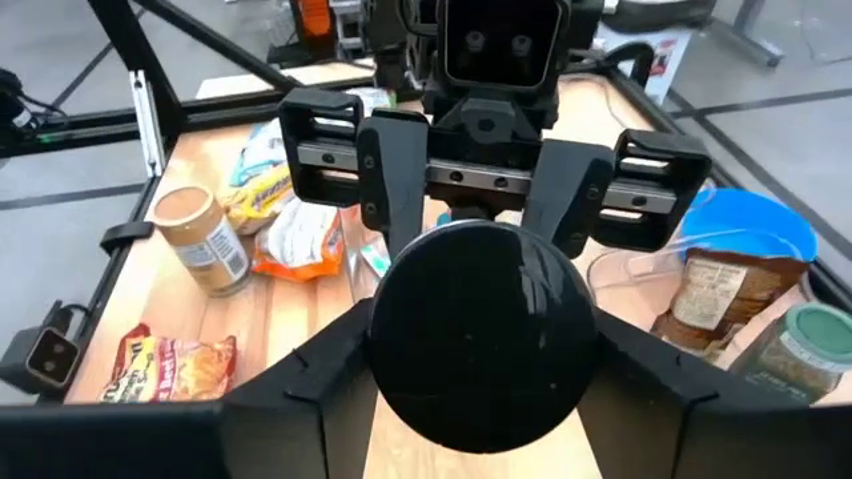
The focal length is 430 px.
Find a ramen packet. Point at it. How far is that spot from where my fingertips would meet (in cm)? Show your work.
Where the fingertips would meet: at (469, 317), depth ≈ 10.9 cm
Ramen packet: at (167, 370), depth ≈ 36.7 cm
Forward = object depth − fingertip depth = 36.7 − 10.9 = 25.8 cm
Right of the fingertips ≈ -23.3 cm
Down from the fingertips ≈ 9.0 cm
Straight-line distance = √(forward² + right² + down²) = √(25.8² + (-23.3)² + 9.0²) = 35.9 cm
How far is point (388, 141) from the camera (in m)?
0.17
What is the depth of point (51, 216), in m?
1.91
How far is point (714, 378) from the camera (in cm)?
6.5
